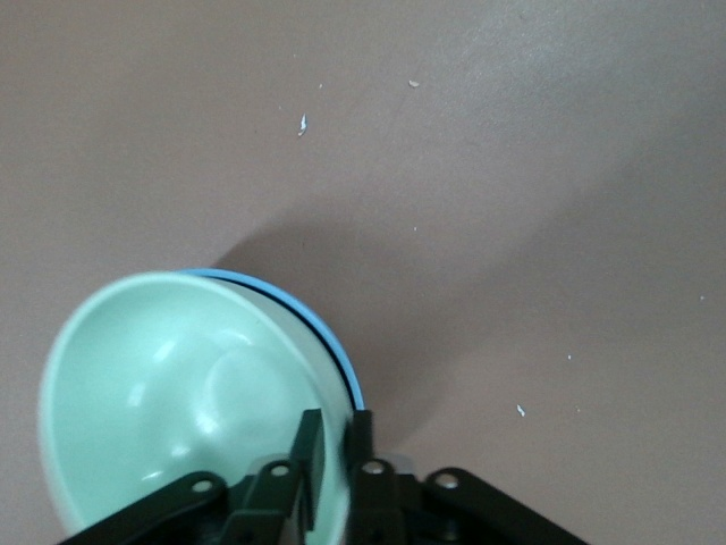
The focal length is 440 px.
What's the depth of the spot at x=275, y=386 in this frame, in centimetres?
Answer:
19.9cm.
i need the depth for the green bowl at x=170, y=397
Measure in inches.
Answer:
7.8in.
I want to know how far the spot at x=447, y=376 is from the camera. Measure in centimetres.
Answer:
23.0cm.
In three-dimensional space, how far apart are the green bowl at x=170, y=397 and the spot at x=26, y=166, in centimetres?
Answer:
15.1cm.
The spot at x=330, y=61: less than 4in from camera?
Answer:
No.
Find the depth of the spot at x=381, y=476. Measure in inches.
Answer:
4.5in.
